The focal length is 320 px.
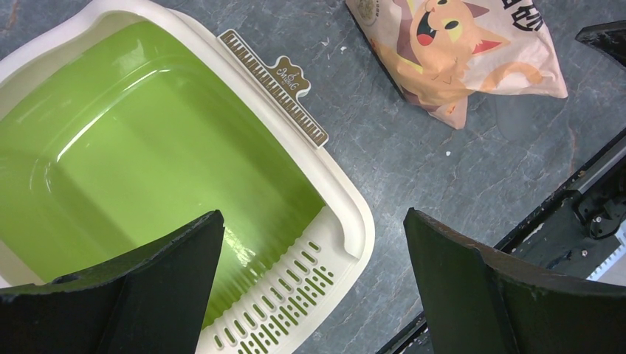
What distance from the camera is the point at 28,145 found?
33.0 centimetres

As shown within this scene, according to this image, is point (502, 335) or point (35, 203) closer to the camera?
point (502, 335)

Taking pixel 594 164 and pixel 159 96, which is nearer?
pixel 159 96

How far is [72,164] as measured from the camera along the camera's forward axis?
0.365 m

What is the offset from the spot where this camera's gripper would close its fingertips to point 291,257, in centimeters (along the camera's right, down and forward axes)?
(-2.5, 6.3, 18.1)

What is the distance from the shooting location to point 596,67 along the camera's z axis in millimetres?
488

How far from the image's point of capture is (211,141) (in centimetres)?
39.2

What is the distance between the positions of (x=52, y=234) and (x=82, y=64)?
17.9 centimetres

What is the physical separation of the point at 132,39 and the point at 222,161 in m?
0.157

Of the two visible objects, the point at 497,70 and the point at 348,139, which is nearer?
the point at 497,70

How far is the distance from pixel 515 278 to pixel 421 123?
1.290 feet

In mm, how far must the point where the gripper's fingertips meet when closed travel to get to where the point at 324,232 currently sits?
183

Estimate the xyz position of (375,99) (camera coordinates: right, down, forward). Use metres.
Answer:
(0.077, -0.106, 0.429)

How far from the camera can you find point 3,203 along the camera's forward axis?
11.79 inches

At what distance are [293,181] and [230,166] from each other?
0.080 meters

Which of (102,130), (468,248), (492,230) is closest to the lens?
(468,248)

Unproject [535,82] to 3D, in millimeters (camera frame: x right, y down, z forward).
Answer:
(223, -98, 324)

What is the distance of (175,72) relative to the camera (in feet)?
1.264

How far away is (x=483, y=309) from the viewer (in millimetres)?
80

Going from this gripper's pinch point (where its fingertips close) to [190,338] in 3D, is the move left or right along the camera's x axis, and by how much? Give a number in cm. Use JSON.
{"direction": "left", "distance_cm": 4.2}

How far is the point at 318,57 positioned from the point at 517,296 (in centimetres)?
39.7

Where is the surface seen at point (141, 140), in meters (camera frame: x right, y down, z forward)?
(-0.211, -0.045, 0.379)

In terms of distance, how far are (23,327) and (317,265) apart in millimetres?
285

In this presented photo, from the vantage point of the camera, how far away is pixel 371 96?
0.428 meters

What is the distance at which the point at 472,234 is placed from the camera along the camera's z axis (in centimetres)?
45.3

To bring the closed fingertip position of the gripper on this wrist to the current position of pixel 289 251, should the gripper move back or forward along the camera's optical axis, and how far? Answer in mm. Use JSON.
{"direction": "forward", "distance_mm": 185}

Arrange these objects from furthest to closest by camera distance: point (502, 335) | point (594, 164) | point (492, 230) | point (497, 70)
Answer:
1. point (594, 164)
2. point (492, 230)
3. point (497, 70)
4. point (502, 335)
